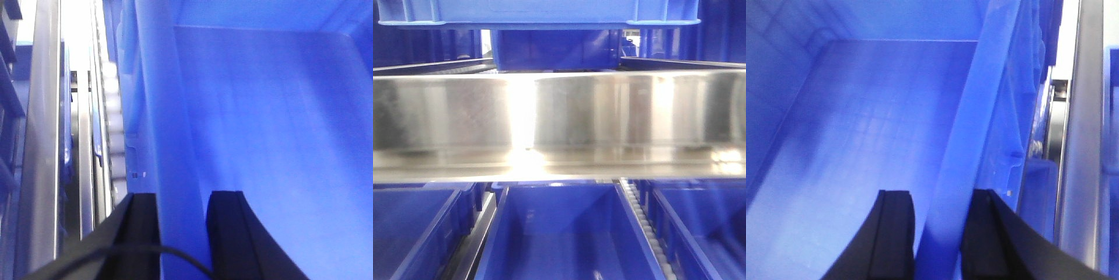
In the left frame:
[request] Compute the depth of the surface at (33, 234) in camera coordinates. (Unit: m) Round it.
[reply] about 0.29 m
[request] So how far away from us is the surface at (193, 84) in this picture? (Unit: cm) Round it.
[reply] about 31 cm
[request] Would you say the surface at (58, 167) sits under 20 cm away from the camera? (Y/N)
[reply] N
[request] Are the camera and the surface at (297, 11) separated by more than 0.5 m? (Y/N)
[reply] N
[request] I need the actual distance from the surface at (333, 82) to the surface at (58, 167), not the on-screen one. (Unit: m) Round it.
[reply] about 0.34 m
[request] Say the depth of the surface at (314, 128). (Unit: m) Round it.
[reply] about 0.32 m
